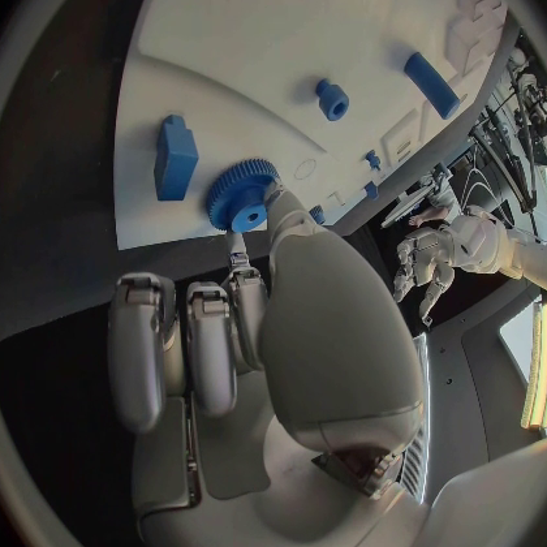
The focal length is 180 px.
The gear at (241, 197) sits 11.7 centimeters from the camera.
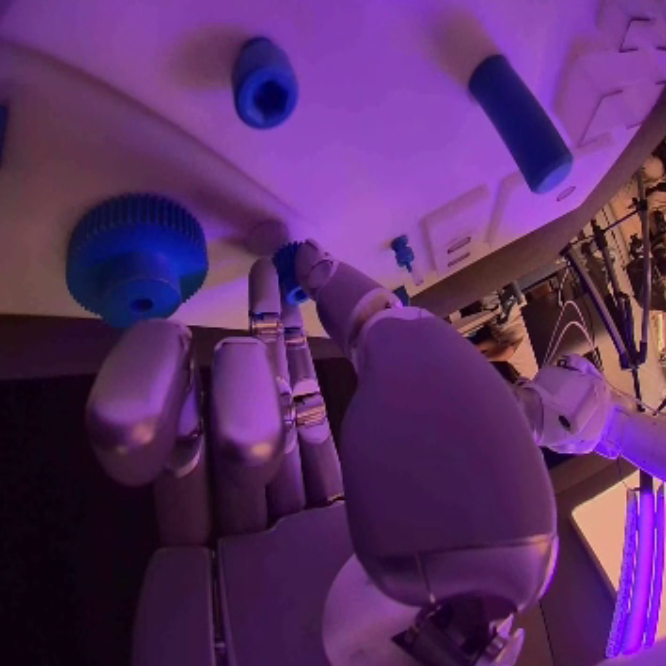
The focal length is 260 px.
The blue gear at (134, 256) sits 7.4 centimeters from the camera.
